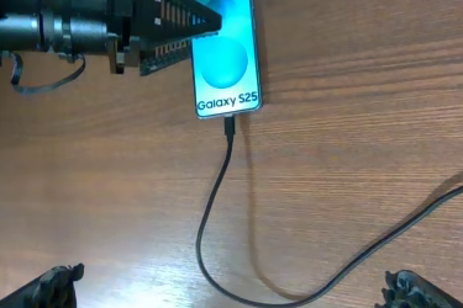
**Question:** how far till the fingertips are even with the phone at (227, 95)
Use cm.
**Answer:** 31.5

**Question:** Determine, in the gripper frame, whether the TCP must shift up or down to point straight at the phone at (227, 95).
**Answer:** down

